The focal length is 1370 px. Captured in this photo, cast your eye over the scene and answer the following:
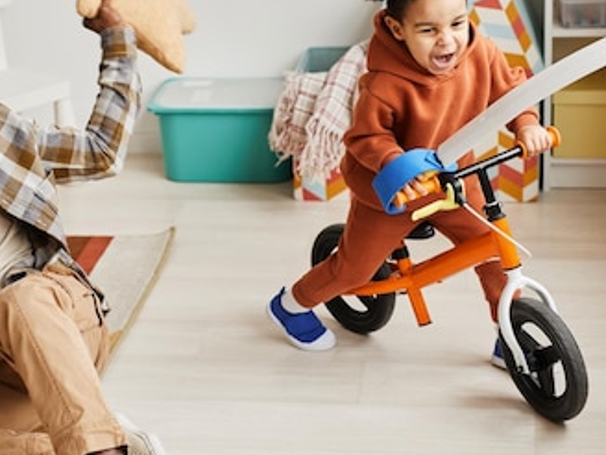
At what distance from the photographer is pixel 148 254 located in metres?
3.05

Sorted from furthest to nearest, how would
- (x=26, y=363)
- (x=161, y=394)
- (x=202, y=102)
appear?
(x=202, y=102)
(x=161, y=394)
(x=26, y=363)

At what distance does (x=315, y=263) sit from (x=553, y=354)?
23.4 inches

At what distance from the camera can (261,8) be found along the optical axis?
357 centimetres

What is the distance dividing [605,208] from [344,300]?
85 centimetres

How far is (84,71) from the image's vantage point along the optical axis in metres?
3.74

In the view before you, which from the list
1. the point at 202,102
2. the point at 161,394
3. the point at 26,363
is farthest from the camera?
the point at 202,102

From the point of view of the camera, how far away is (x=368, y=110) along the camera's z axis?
7.30 ft

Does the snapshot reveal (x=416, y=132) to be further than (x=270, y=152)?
No

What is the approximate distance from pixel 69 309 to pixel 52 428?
0.25m

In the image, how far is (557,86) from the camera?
198cm

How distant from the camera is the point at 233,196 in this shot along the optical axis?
11.1 feet

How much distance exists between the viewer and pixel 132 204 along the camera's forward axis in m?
3.41

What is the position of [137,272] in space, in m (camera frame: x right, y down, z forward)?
(-0.36, 0.10, 2.95)

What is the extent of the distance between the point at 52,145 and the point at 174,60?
0.27m

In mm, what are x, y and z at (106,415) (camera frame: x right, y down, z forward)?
(-292, 279, 2022)

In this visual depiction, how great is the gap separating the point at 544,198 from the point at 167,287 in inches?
38.0

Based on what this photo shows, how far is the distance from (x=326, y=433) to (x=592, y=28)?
1.39 meters

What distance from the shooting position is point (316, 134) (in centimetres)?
316

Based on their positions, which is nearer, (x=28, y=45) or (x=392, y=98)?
(x=392, y=98)

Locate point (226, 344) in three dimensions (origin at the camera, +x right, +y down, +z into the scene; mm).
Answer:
(-147, 225, 2619)

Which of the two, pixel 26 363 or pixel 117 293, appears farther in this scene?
pixel 117 293

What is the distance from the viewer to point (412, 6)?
7.06 feet
